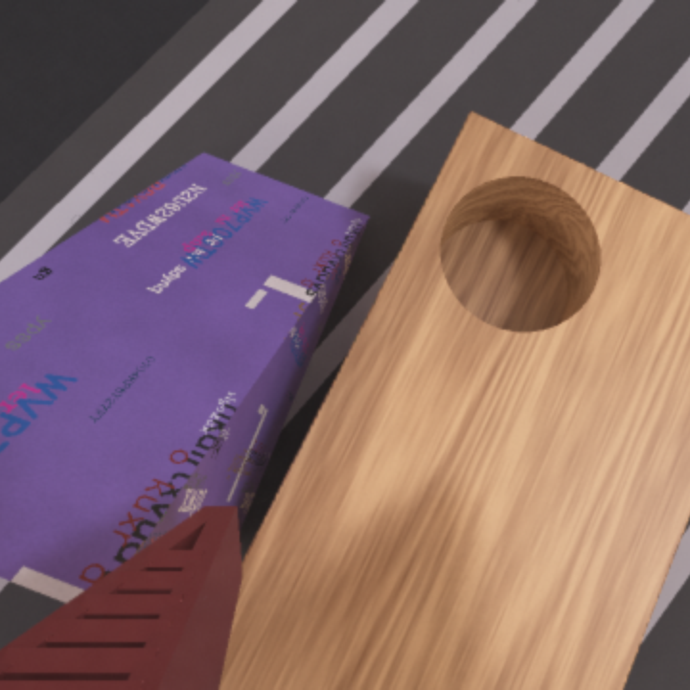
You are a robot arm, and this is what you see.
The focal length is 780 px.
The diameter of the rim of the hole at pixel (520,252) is 4 cm.
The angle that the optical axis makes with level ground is 79 deg.
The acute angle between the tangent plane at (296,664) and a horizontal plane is 0 deg.
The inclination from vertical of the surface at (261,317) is 43 deg.
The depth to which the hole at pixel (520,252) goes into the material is 3 cm.
